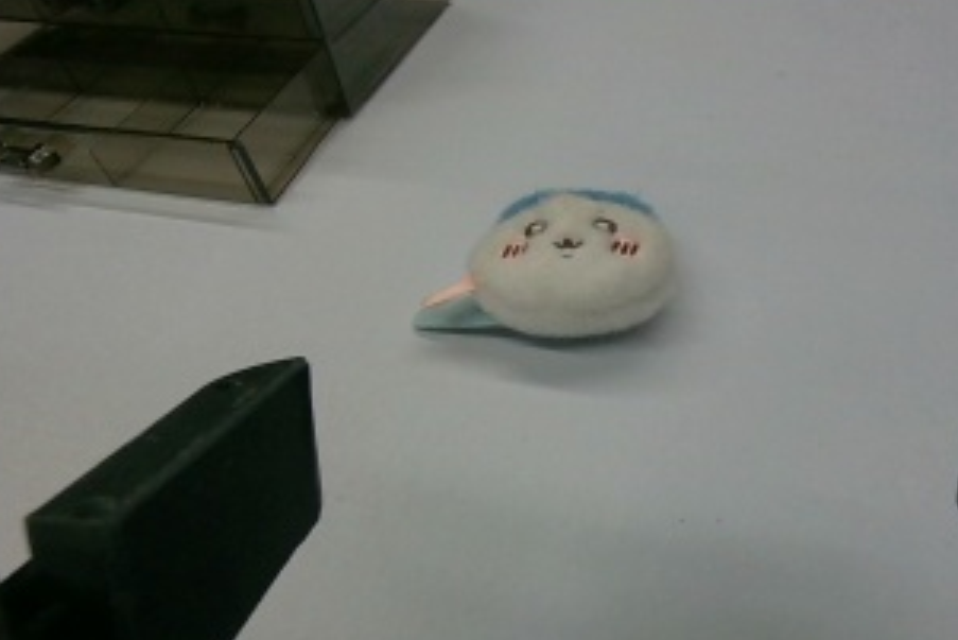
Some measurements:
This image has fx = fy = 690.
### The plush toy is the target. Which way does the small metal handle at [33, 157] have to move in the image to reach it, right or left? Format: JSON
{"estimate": "right"}

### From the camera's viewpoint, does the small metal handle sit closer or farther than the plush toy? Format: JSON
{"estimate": "farther"}

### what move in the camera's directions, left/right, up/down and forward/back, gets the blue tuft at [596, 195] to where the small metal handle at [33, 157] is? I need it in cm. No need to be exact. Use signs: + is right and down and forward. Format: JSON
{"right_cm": -23, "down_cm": -3, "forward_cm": 6}

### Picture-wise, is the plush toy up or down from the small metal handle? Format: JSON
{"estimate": "down"}

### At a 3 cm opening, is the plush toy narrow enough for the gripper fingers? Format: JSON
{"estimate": false}

